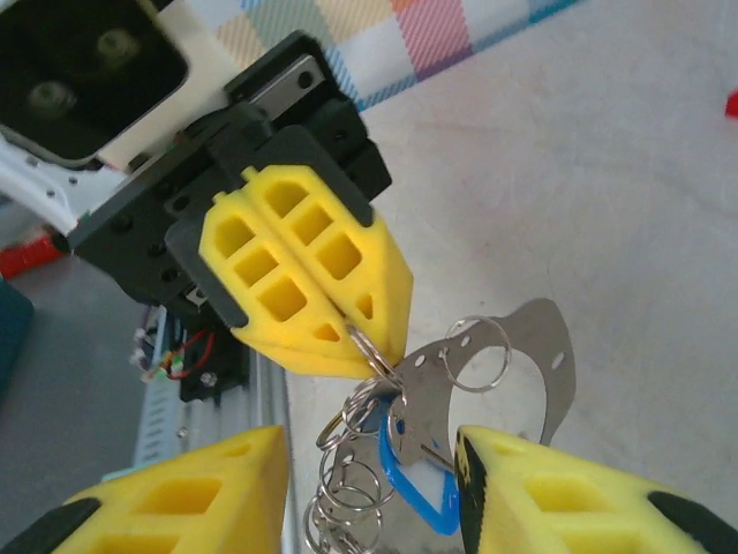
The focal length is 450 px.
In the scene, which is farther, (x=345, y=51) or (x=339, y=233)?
(x=345, y=51)

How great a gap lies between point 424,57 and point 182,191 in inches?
23.58

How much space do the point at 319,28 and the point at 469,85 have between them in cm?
21.3

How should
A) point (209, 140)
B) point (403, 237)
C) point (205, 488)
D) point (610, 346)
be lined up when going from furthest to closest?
point (403, 237) → point (610, 346) → point (209, 140) → point (205, 488)

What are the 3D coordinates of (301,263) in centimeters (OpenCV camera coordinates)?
(-1.7, -0.4, 12.3)

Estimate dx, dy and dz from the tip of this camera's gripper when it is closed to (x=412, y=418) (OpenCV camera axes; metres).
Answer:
(0.012, 0.004, 0.033)

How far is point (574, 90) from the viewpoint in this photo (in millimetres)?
471

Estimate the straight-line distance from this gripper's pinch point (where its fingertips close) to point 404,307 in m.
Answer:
0.043

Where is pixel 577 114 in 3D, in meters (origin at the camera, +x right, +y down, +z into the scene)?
(0.212, -0.162, 0.446)

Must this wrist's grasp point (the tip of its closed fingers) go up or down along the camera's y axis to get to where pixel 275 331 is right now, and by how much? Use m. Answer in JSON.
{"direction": "up", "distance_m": 0.021}

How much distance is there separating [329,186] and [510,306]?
253 mm

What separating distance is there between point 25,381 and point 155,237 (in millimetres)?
537

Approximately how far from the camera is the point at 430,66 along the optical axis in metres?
0.657

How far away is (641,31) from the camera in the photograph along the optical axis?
48.6 centimetres

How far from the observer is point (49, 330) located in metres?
0.592

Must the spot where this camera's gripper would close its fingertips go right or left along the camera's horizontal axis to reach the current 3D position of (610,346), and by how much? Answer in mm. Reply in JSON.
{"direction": "right", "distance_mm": 161}

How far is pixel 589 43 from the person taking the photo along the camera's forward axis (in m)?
0.510

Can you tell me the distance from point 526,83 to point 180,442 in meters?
0.514

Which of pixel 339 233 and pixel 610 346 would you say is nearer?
pixel 339 233

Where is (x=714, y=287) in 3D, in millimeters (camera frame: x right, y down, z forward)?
(228, 6, 292)

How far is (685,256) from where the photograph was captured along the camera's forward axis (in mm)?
313

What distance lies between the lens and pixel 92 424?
0.449 meters

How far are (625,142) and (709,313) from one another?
0.184 metres

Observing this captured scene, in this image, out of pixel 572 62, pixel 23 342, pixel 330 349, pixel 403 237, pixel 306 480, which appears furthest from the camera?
pixel 23 342

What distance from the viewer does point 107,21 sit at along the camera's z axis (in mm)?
100

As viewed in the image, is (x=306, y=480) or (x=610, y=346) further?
(x=306, y=480)

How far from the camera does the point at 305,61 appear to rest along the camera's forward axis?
0.501ft
